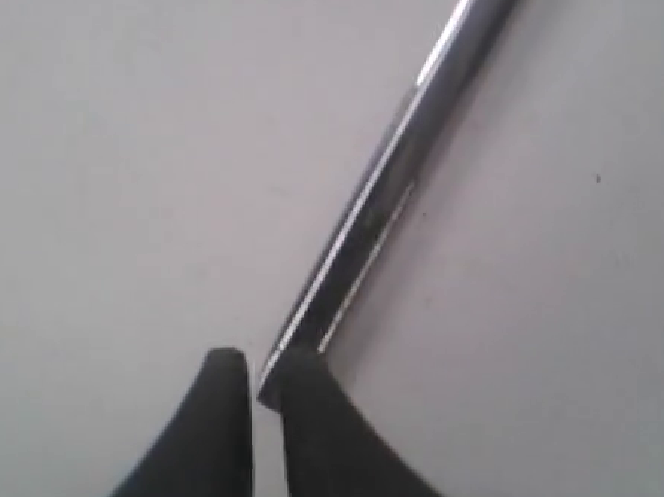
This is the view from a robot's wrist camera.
[request] What's the distance between the gripper's fingertips and the steel knife at <405, 167>, in cm? A rough figure will do. Write numbers in words.
[reply] seven centimetres
